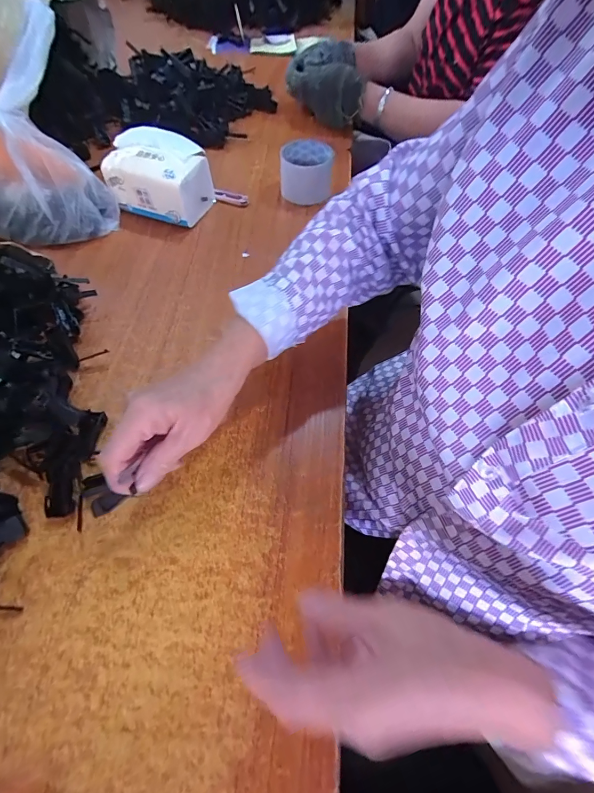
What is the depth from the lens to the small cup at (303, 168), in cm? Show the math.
Opposite edges: (307, 139), (307, 206)
Real size across the line of sight ≈ 11.2 cm
Size in pixels = 206 - 139 = 67 px
Focal length ≈ 350 px
Distance = focal length * real size / size in pixels = 350 * 11.2 / 67 = 58.5 cm
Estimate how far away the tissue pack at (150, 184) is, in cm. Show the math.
Opposite edges: (102, 177), (212, 177)
Real size across the line of sight ≈ 16.9 cm
Size in pixels = 212 - 102 = 110 px
Distance = focal length * real size / size in pixels = 350 * 16.9 / 110 = 53.8 cm
